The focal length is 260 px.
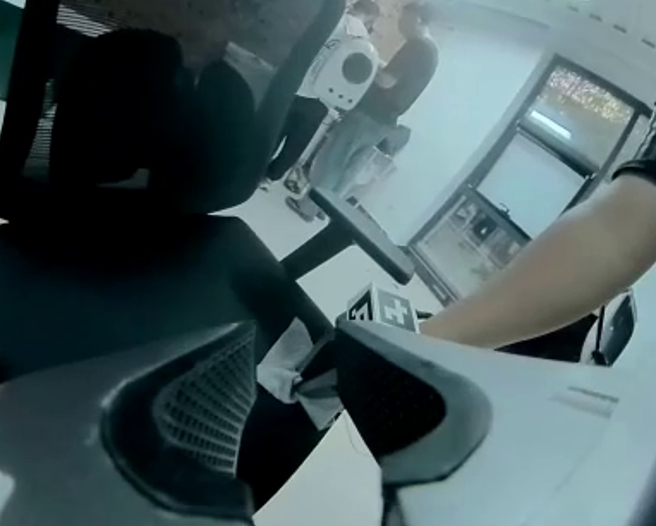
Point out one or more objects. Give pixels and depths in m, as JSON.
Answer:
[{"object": "cloth", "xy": [282, 358], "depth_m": 0.417}]

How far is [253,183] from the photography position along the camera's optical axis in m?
0.506

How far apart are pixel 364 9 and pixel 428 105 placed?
53.73 inches

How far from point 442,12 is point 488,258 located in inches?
106.85

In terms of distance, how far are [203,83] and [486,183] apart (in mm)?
2784

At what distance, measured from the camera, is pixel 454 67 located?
203.1 centimetres

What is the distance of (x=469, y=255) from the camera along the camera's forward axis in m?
2.542

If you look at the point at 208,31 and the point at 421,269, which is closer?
the point at 208,31

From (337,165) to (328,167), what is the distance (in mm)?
66

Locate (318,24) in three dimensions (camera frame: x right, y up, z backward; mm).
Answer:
(-5, 429, -348)

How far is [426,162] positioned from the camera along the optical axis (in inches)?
93.37

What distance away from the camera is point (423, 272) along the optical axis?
8.664 ft

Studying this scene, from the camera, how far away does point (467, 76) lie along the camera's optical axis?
1.975 m

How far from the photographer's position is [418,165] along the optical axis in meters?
2.424

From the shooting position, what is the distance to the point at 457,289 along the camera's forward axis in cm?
260.9

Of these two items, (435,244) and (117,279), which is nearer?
(117,279)

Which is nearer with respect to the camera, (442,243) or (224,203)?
(224,203)

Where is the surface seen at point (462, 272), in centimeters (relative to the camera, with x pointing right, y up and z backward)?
(137.1, -13.5, -258.1)
